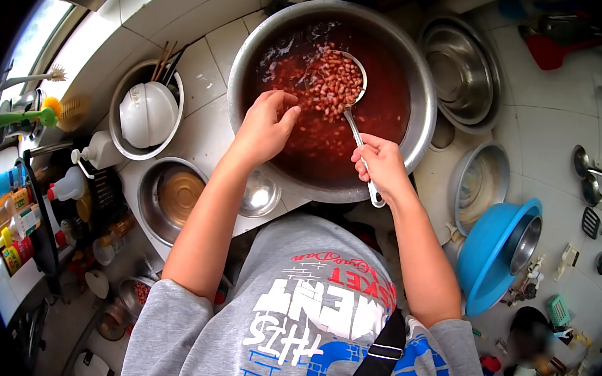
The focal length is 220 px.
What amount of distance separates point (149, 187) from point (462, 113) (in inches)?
32.51

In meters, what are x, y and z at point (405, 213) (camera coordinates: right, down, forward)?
(0.164, 0.039, 0.311)

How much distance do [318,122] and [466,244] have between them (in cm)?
54.1

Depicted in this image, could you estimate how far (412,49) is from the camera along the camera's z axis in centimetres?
34.6

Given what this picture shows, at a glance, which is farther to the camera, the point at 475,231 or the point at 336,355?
the point at 475,231

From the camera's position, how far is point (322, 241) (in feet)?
1.450

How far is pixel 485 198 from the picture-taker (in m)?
0.557

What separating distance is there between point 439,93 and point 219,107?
606mm

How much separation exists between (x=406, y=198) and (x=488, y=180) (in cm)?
54.5

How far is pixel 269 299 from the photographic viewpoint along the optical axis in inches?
9.05

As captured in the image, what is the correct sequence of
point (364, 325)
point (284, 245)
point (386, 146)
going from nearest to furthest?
point (364, 325), point (386, 146), point (284, 245)

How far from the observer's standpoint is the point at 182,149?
0.478 metres

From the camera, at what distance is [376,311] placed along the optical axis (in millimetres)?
239

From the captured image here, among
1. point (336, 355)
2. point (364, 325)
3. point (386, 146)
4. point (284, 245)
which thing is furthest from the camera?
point (284, 245)

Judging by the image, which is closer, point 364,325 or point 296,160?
point 364,325

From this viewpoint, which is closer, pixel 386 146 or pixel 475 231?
pixel 386 146

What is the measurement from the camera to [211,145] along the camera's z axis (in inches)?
19.09

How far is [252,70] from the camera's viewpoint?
36.4 centimetres

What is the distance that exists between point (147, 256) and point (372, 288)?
0.672 metres

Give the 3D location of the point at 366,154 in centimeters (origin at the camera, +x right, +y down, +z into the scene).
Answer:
(11.2, -5.9, 36.1)

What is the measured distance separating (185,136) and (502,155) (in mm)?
923

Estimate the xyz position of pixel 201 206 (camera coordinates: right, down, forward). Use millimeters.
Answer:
(-133, 24, 269)

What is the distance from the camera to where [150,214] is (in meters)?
0.456
